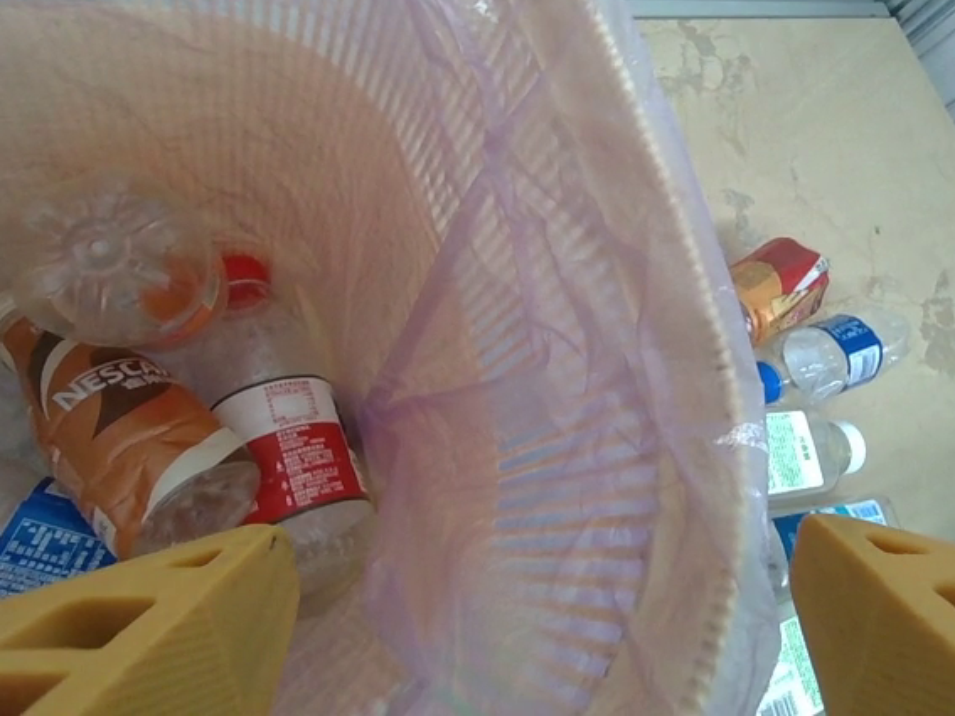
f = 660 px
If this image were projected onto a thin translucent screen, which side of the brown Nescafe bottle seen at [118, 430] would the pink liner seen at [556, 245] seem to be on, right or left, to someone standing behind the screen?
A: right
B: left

B

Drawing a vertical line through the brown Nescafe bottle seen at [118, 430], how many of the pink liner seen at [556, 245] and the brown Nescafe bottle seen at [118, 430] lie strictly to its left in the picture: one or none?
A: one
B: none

B

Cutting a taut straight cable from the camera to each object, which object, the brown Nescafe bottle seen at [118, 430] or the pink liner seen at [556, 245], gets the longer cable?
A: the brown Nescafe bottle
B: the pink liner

A

